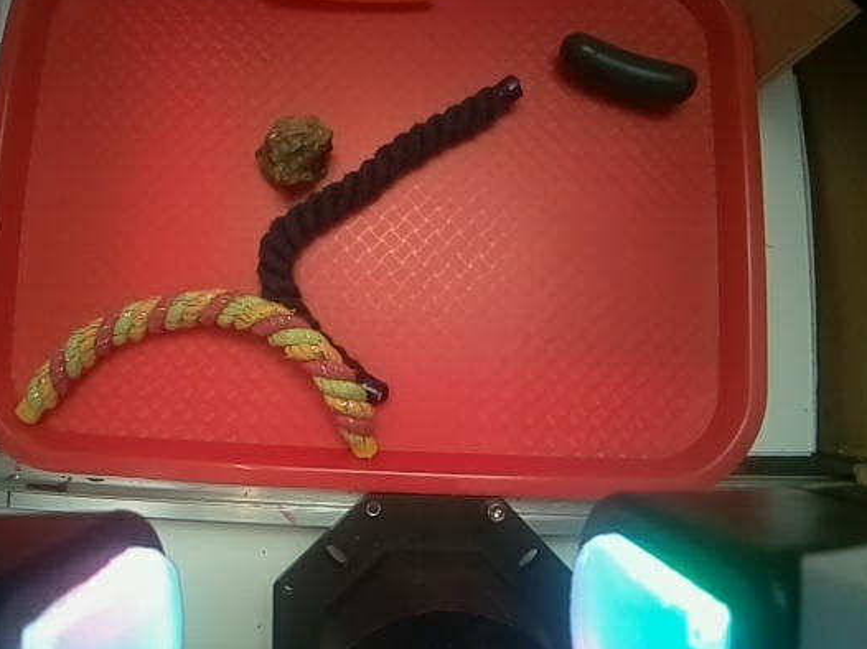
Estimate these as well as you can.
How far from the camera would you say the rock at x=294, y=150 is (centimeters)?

26.2 cm

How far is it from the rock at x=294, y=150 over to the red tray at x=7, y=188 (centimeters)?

16.6 cm

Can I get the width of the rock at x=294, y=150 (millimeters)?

39 mm

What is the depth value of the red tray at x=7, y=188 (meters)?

0.290 m

